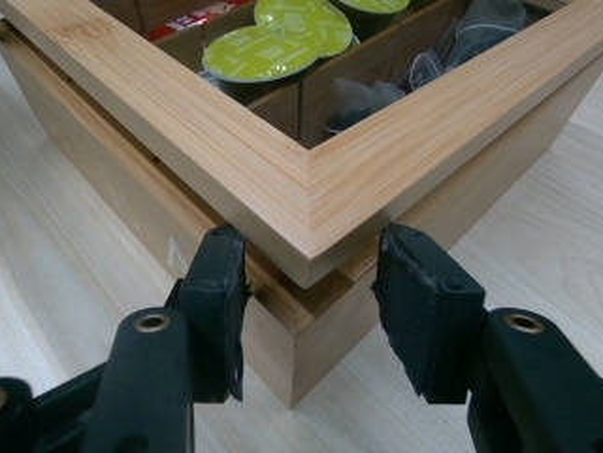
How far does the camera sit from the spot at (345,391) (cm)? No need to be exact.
17 cm.
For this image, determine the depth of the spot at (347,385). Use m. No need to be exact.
0.17 m.
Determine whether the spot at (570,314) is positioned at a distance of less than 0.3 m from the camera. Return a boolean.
True
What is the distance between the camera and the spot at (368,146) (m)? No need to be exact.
0.10 m.
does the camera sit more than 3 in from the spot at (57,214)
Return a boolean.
True
